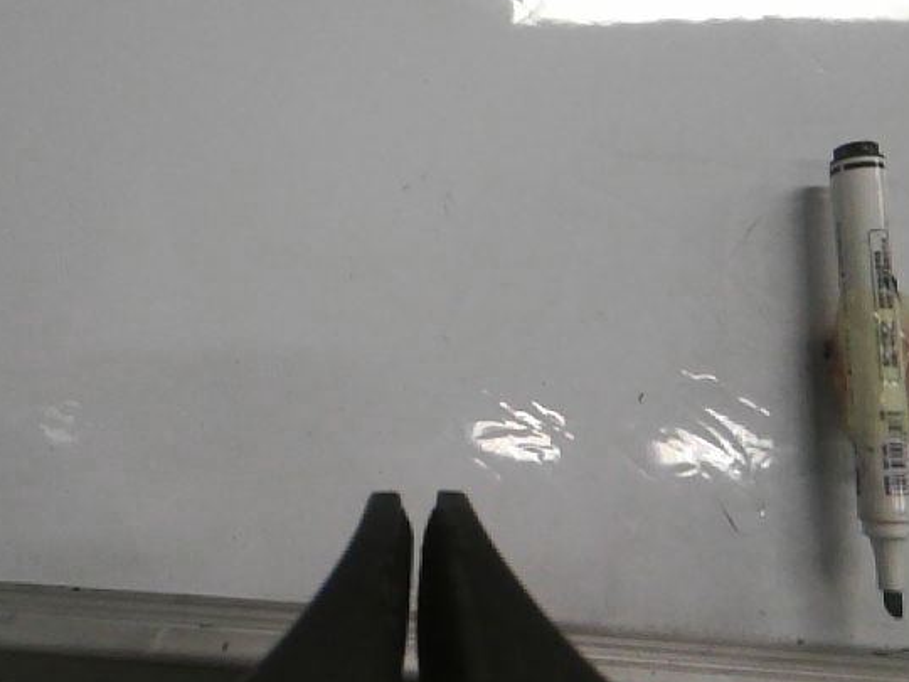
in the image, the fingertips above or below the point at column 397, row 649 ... above
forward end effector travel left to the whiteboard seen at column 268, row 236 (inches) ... 6
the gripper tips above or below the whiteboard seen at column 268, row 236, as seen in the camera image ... below
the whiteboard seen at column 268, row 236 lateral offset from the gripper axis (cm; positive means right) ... -5
